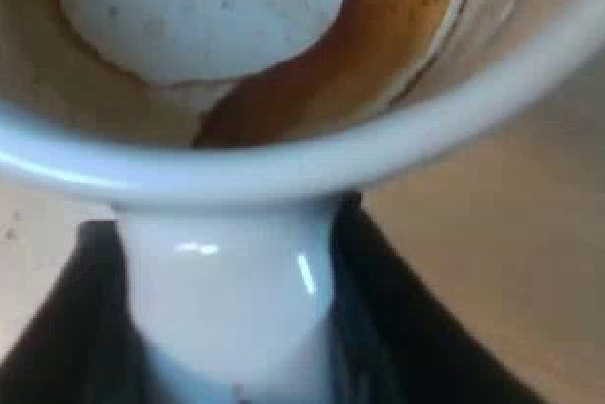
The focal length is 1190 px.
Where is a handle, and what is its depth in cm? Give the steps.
Location: (231, 289)
Opposite edges: (143, 337), (328, 337)
Apparent size = 328 - 143 = 185 px
True size ~ 1.5 cm
Depth = focal length * true size / apparent size = 1190 * 1.5 / 185 = 9.6 cm
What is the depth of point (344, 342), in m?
0.093
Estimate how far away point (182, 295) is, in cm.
9.5
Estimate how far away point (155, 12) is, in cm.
16.9
